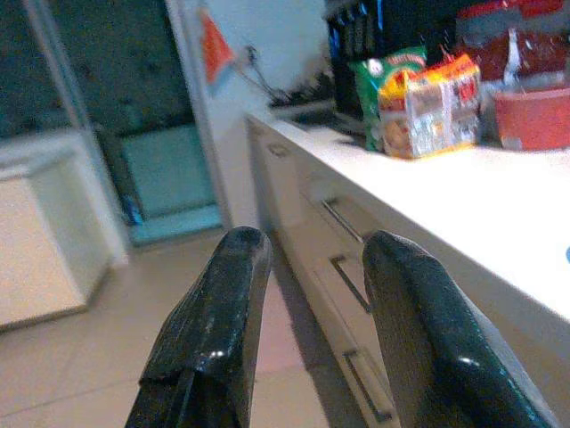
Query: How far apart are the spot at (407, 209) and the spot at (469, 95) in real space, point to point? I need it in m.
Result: 0.254 m.
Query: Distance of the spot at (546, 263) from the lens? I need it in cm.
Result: 26.2 cm.
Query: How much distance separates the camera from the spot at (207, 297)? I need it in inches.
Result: 2.6 in.
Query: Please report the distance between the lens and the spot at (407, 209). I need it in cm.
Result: 39.0 cm.
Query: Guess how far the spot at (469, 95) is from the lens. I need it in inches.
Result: 20.6 in.
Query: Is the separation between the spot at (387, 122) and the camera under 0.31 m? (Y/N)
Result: N.
